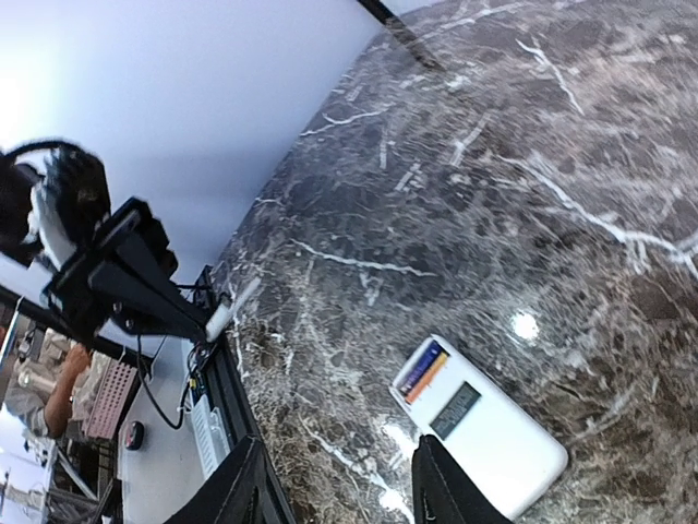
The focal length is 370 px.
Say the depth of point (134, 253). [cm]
around 21.0cm

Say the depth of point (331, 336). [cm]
around 36.3cm

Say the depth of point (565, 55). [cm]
around 28.3cm

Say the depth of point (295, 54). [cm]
around 72.8cm

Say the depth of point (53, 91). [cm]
around 54.3cm

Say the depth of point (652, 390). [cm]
around 13.9cm

